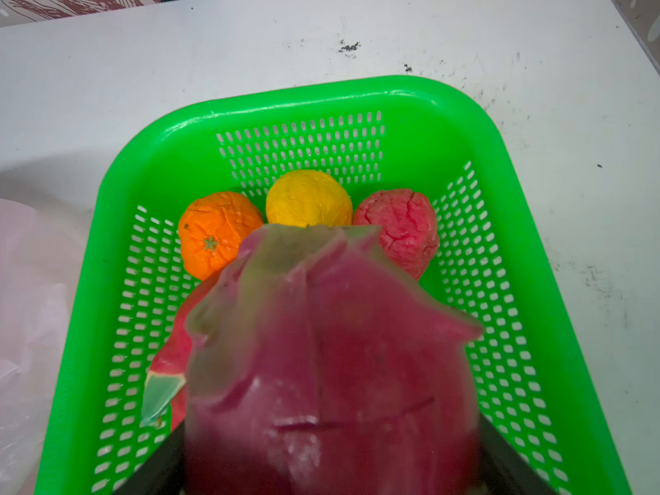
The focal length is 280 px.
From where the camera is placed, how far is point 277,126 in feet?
0.696

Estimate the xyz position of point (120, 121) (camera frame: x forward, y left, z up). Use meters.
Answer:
(0.342, 0.256, 0.145)

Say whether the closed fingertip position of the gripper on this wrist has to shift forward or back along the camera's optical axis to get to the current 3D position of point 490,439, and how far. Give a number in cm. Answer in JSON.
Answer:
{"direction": "back", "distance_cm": 2.5}

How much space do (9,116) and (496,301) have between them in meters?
0.578

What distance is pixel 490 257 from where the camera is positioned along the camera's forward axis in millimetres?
174

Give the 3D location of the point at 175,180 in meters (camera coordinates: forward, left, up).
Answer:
(0.221, 0.121, 0.050)

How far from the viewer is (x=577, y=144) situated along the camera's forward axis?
0.277 meters

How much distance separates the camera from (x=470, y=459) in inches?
2.60

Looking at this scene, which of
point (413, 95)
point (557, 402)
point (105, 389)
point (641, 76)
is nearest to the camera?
point (557, 402)

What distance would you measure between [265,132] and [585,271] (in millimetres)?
294

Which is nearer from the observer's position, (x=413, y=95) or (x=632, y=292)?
(x=413, y=95)

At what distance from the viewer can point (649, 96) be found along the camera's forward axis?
0.287 metres

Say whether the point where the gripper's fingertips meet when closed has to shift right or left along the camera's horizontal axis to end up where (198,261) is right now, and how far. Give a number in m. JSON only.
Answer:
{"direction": "left", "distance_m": 0.096}

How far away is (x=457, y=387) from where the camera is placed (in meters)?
0.067

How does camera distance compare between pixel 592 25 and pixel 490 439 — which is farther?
pixel 592 25

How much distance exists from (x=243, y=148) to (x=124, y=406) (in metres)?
0.181

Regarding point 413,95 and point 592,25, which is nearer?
point 413,95

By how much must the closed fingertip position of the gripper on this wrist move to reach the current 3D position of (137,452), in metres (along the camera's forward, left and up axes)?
(0.077, 0.117, -0.067)

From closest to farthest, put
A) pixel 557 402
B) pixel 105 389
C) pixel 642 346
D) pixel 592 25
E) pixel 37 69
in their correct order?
pixel 557 402
pixel 105 389
pixel 642 346
pixel 592 25
pixel 37 69

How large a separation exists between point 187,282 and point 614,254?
371 mm

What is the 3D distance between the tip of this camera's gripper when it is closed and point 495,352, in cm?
13.1

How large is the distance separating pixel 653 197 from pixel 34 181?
64.8 centimetres

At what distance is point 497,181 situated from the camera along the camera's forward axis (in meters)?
0.169

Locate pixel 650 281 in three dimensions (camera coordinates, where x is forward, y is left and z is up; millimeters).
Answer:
(231, -274, -27)

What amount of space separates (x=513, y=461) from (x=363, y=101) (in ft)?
0.662

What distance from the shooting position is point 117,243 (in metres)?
0.182

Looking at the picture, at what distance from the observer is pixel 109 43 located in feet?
1.283
